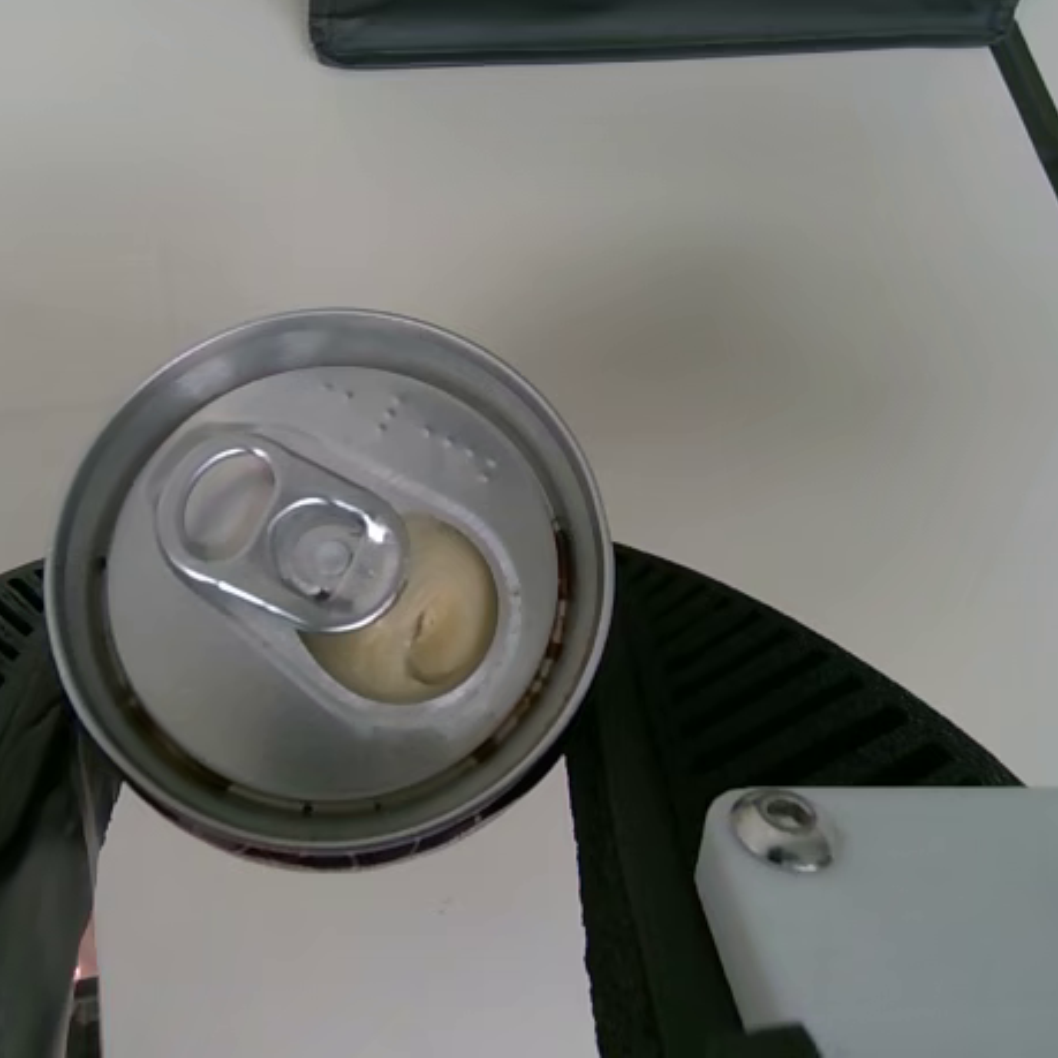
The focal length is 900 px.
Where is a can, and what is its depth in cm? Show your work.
Position in the image: (372, 436)
Edges: (133, 786), (531, 388)
Span in pixels = sqrt((531 - 133)^2 + (786 - 388)^2) = 563 px
True span: about 6.3 cm
Distance from the camera = focal length * true span / span in pixels = 900 * 6.3 / 563 = 10.1 cm
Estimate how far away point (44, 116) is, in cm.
31.7
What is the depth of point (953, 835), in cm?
6.6
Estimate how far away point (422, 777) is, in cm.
9.6
